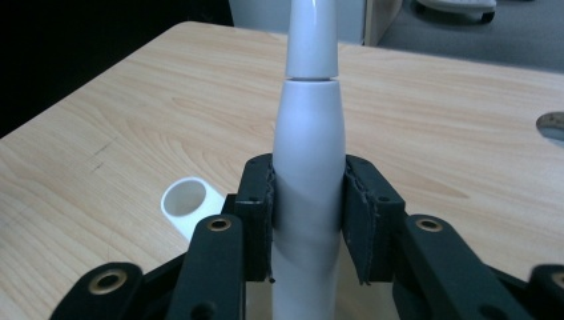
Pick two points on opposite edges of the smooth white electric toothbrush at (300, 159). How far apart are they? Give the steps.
Actual size ~ 2.3 cm
Edge pixels: (273, 159), (344, 160)
Size in pixels = sqrt((344 - 273)**2 + (160 - 159)**2) = 71 px
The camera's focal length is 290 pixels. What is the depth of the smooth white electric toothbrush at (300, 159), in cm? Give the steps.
Distance = focal length * actual size / size in pixels = 290 * 2.3 / 71 = 9.4 cm
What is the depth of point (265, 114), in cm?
30.9
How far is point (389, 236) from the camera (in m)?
0.075
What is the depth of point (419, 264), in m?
0.060
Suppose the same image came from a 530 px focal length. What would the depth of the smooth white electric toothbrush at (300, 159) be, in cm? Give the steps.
Distance = focal length * actual size / size in pixels = 530 * 2.3 / 71 = 17.2 cm
